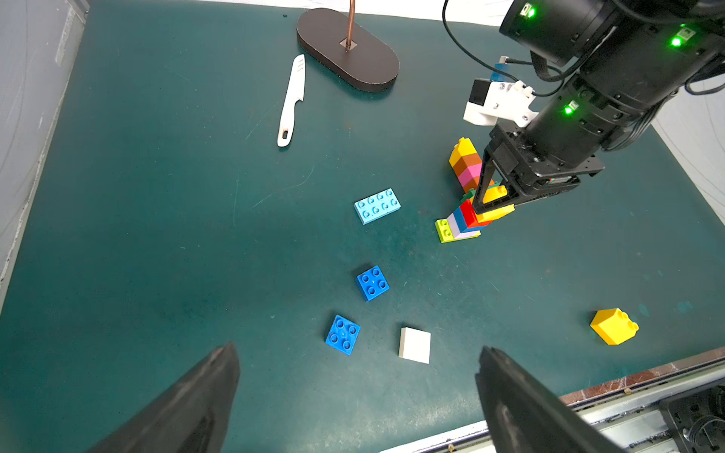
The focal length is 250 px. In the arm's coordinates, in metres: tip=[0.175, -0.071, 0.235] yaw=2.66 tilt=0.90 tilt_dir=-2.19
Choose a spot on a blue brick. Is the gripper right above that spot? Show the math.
Blue brick: pixel (343, 334)
Spot straight below the gripper: (327, 347)
Error right in the image ≈ 0.019 m
Error up in the image ≈ 0.013 m
Image right, in the arm's axes = (cos(yaw), sin(yaw)) = (cos(2.66), sin(2.66)) = (-0.886, 0.463)
Image up, in the arm's axes = (-sin(yaw), cos(yaw)) = (-0.463, -0.886)
Move = error right * image right + error up * image up = 0.019 * (-0.886, 0.463) + 0.013 * (-0.463, -0.886) = (-0.023, -0.003) m
Goal = tip + move = (0.175, -0.071) + (-0.023, -0.003) = (0.152, -0.074) m
Distance to move = sqrt((-0.023)^2 + (-0.003)^2) = 0.023 m
Lined up (within 0.02 m)? 0.023 >= 0.02, so no
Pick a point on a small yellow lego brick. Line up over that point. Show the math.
Small yellow lego brick: pixel (613, 324)
Spot straight below the gripper: (327, 347)
Error right in the image ≈ 0.382 m
Error up in the image ≈ 0.023 m
Image right, in the arm's axes = (cos(yaw), sin(yaw)) = (cos(2.66), sin(2.66)) = (-0.886, 0.463)
Image up, in the arm's axes = (-sin(yaw), cos(yaw)) = (-0.463, -0.886)
Move = error right * image right + error up * image up = 0.382 * (-0.886, 0.463) + 0.023 * (-0.463, -0.886) = (-0.349, 0.156) m
Goal = tip + move = (0.175, -0.071) + (-0.349, 0.156) = (-0.174, 0.085) m
Distance to move = sqrt((-0.349)^2 + 0.156^2) = 0.382 m
Already lined up (within 0.02 m)? 0.382 >= 0.02, so no
